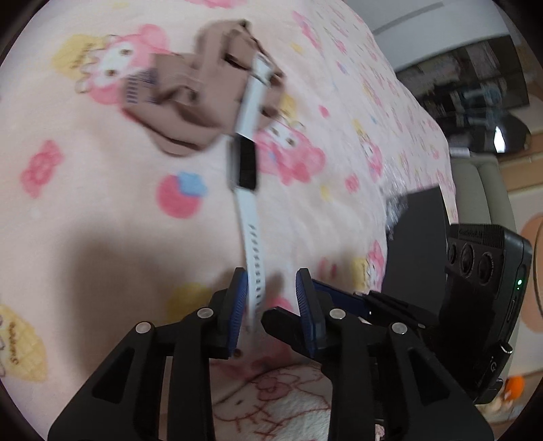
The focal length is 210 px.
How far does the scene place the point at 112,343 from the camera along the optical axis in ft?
0.239

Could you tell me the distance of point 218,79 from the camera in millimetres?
114

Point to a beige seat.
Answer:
(482,190)

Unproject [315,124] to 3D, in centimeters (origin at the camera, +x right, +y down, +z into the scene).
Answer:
(5.0, -10.4, 20.3)

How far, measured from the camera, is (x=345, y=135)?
243 millimetres

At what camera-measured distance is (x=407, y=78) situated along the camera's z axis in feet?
3.920

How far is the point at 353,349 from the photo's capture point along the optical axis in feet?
0.192

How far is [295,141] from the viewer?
0.182 m

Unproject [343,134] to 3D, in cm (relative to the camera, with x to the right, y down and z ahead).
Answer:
(9.5, -11.2, 23.9)

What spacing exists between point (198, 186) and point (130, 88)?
0.266 ft

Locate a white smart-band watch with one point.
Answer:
[246,166]

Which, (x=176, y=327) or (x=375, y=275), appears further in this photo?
(x=375, y=275)

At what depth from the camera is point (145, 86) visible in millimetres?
90

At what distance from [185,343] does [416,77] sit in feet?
7.025

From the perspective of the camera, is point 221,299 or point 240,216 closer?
point 221,299

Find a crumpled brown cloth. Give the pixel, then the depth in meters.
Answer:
[200,102], 0.107 meters

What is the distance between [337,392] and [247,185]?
0.436ft

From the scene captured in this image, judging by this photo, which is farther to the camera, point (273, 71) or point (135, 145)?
point (273, 71)

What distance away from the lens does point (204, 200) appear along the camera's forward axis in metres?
0.126
